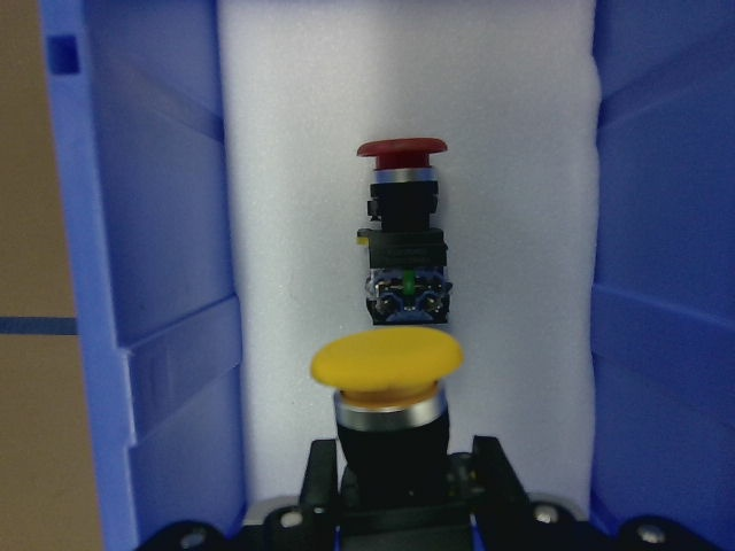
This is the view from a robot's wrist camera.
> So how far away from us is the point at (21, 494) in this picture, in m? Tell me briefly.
Maybe 0.30 metres.
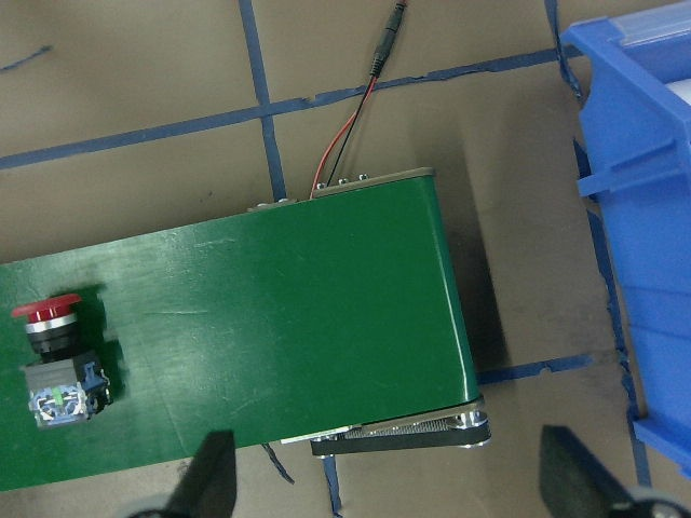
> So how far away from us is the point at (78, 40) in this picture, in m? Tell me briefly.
Maybe 0.41 metres.
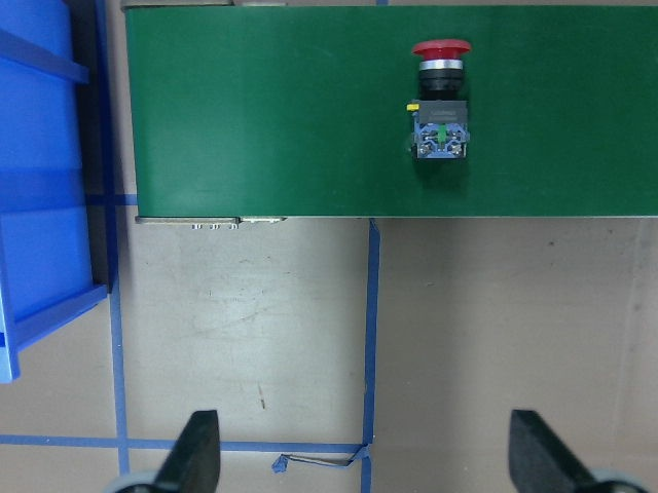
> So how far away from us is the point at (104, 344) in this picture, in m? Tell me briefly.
Maybe 0.45 metres.
